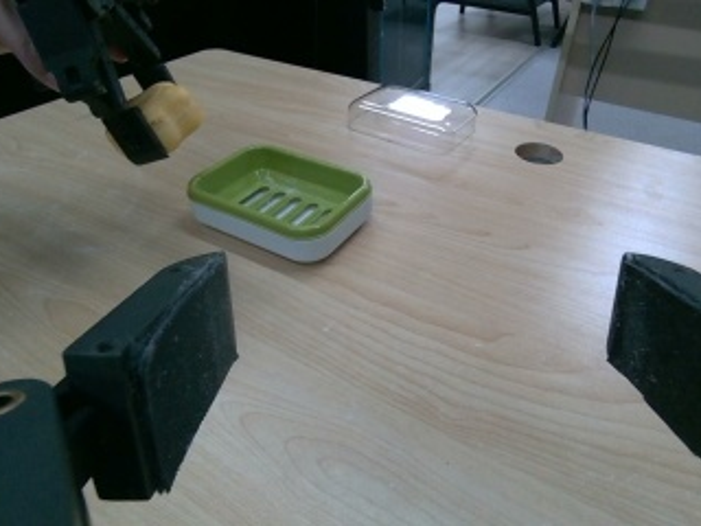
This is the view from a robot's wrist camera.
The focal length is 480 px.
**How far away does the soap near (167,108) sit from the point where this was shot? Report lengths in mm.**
Seen from the camera, the soap near (167,108) lies at a depth of 324 millimeters.

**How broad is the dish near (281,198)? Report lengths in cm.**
The width of the dish near (281,198) is 13.6 centimeters.

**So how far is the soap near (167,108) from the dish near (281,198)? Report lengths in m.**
The soap near (167,108) and the dish near (281,198) sit about 0.114 meters from each other.

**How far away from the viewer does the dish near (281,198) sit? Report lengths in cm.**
Seen from the camera, the dish near (281,198) lies at a depth of 40.7 centimeters.

